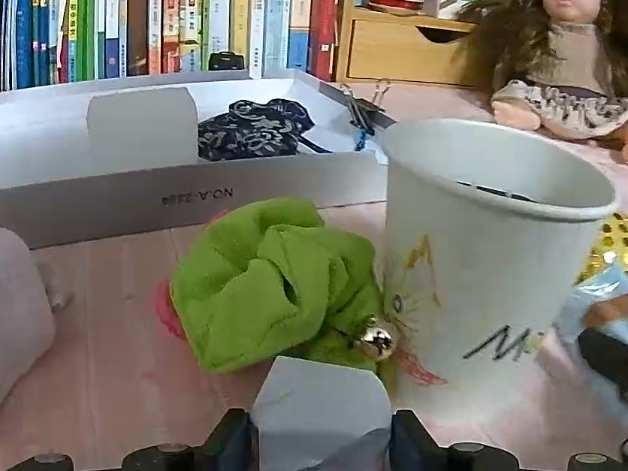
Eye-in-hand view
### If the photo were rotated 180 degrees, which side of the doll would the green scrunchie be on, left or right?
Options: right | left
right

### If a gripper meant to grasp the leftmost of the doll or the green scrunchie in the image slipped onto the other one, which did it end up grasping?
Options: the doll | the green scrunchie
the doll

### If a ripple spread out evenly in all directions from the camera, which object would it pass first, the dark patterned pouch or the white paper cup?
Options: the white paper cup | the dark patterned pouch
the white paper cup

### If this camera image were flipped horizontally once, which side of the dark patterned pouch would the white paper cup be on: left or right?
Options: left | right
left

